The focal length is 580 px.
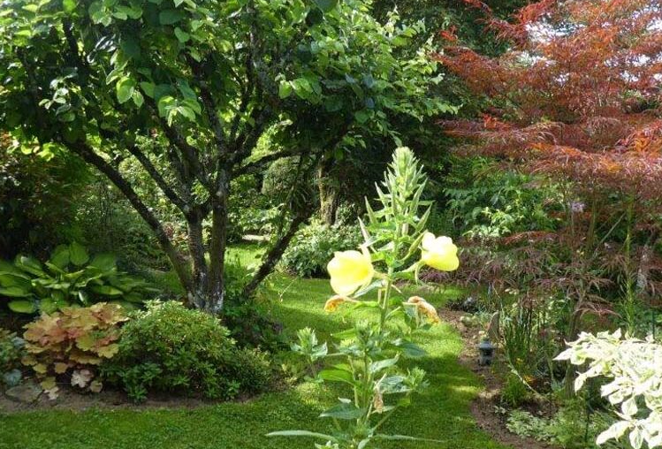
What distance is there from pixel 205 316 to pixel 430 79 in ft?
8.36

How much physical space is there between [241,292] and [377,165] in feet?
15.3

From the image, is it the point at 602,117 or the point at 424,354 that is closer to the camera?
the point at 424,354

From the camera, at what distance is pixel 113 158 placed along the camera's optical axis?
609 centimetres

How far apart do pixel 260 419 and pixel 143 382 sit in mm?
794

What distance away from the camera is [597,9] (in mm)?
4111

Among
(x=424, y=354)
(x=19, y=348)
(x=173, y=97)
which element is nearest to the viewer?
(x=424, y=354)

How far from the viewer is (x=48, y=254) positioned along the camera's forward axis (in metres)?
5.33

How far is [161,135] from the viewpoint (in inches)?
187

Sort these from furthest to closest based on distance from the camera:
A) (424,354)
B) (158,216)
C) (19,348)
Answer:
(158,216) → (19,348) → (424,354)

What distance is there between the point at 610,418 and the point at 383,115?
2.47 meters

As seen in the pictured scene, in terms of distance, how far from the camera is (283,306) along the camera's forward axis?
6.23 m

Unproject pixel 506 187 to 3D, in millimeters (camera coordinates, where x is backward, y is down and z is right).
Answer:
(-6190, -392, 1868)

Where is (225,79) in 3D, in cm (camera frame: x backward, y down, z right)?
(-414, -104, -76)

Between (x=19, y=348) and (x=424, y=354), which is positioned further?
(x=19, y=348)

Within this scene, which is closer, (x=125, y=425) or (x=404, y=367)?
(x=125, y=425)

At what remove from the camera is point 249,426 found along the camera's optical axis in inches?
139

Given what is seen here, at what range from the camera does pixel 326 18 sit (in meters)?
3.89

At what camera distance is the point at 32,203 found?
507 centimetres

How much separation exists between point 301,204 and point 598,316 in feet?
8.51

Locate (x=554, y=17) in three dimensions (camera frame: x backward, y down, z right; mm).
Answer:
(-4582, -1639, 1768)

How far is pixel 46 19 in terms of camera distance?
11.5ft

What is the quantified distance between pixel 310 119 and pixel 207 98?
0.79 m
